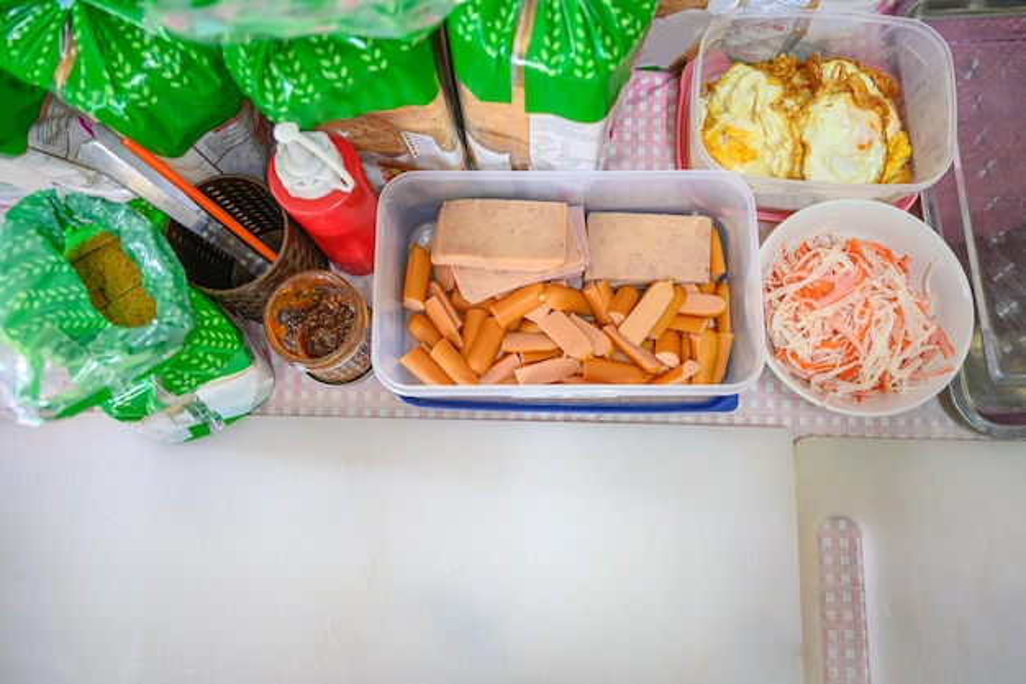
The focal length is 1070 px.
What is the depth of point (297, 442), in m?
0.801
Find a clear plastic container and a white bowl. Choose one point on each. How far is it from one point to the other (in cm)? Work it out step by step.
Clear plastic container: at (590, 194), depth ≈ 79.8 cm
White bowl: at (921, 274), depth ≈ 79.8 cm
Gap in the image plane ≈ 25.3 cm
Depth gap = 79.8 - 79.8 = 0.0 cm
Straight-line distance = √(gap in the image plane² + depth gap²) = √(25.3² + 0.0²) = 25.3 cm
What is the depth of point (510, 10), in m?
0.634
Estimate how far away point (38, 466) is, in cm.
80.0
